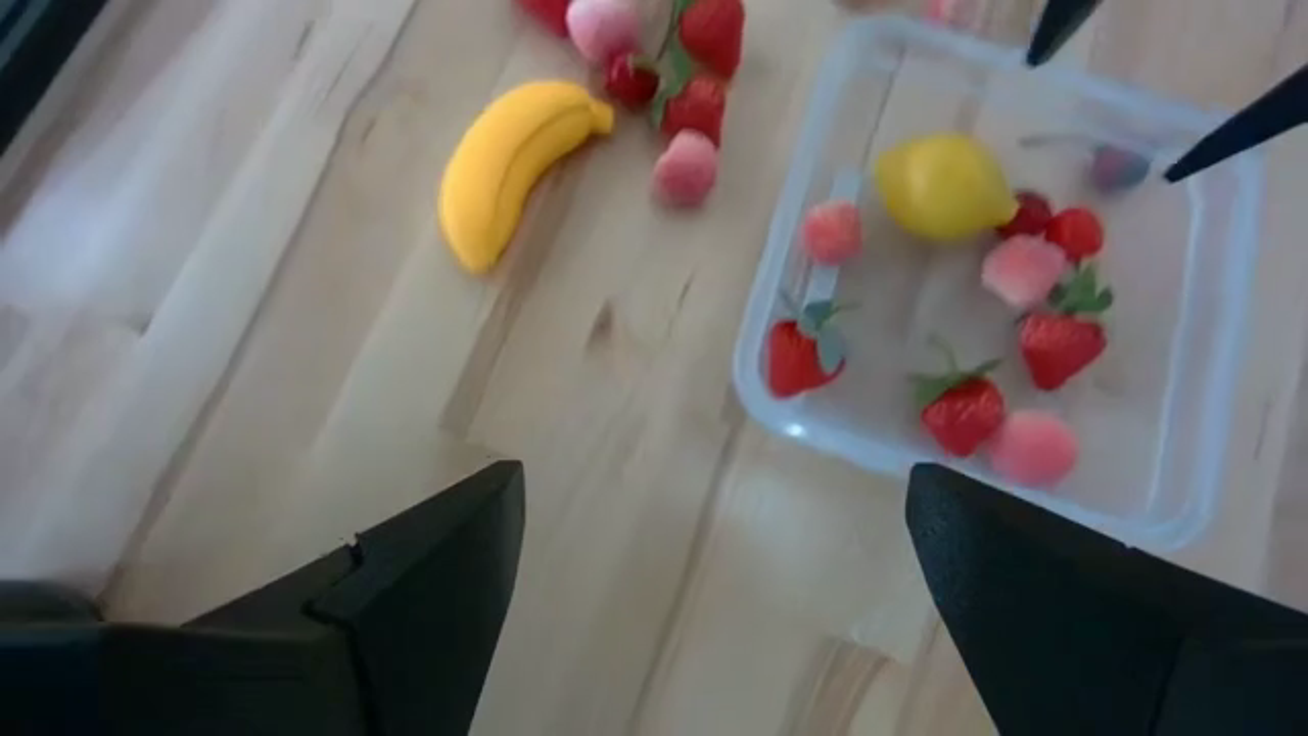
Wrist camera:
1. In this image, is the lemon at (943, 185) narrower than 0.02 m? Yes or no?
No.
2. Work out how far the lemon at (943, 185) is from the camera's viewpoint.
0.270 m.
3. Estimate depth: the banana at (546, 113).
0.280 m.
